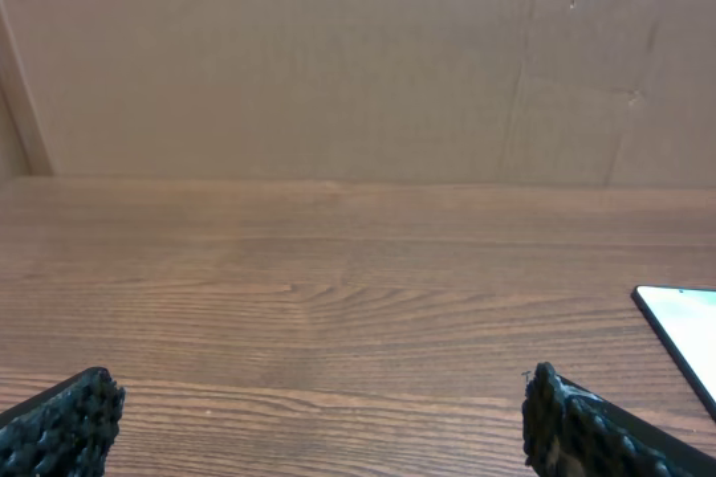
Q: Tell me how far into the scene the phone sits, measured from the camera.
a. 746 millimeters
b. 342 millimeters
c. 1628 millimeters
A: b. 342 millimeters
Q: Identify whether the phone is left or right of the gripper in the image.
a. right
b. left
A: a. right
